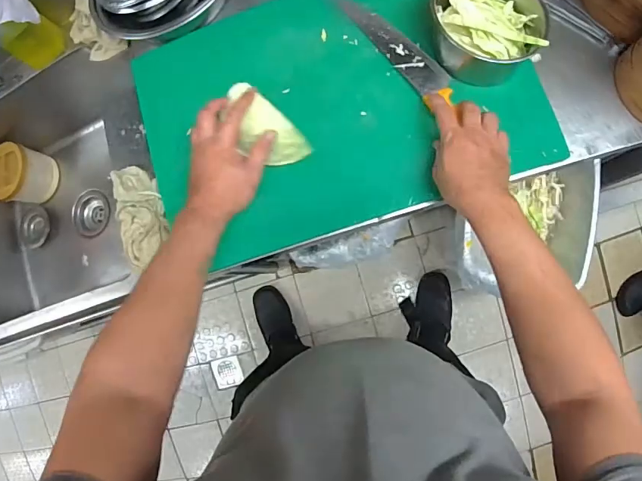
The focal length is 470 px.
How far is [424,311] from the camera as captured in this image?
1452 mm

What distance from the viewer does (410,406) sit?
328mm

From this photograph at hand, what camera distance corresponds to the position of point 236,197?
21.14 inches

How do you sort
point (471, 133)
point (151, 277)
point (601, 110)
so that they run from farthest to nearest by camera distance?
point (601, 110) > point (471, 133) > point (151, 277)

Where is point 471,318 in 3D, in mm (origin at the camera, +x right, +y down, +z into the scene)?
(488, 250, 1442)

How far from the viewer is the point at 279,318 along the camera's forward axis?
4.868 feet

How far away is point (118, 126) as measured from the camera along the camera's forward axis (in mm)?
723

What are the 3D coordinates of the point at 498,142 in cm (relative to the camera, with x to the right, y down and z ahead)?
(21.8, -12.3, 53.7)

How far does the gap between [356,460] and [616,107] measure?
674mm

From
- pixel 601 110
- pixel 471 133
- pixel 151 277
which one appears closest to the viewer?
pixel 151 277

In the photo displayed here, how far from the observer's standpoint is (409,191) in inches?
24.69

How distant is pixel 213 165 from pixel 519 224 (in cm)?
35.6

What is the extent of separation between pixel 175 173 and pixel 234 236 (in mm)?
129

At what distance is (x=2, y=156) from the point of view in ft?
3.023

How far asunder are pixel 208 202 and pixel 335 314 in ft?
3.342

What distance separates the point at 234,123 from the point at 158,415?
346 mm

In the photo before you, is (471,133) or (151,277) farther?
(471,133)

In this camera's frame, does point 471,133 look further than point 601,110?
No

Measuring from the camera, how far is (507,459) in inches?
12.10

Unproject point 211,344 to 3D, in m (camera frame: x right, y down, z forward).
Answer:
(-0.373, 0.351, 1.528)

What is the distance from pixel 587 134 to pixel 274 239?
50.3 cm

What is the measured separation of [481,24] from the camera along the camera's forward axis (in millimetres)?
539
